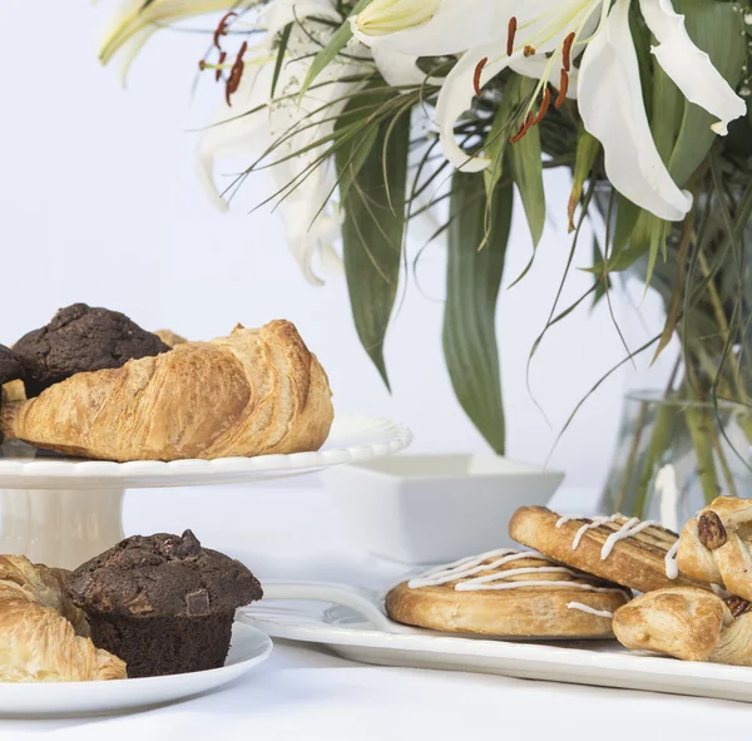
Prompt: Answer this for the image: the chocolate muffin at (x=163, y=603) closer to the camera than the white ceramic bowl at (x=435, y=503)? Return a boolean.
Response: true

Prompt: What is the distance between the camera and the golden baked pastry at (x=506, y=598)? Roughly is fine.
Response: The z-distance from the camera to the golden baked pastry at (x=506, y=598) is 35 in.

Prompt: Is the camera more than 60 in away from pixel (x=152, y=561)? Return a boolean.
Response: false

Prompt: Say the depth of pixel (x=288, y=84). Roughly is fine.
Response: From the viewpoint of this photo, pixel (x=288, y=84) is 41 in away.

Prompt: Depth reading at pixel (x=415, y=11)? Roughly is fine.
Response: By my estimate, pixel (x=415, y=11) is 35 in from the camera.

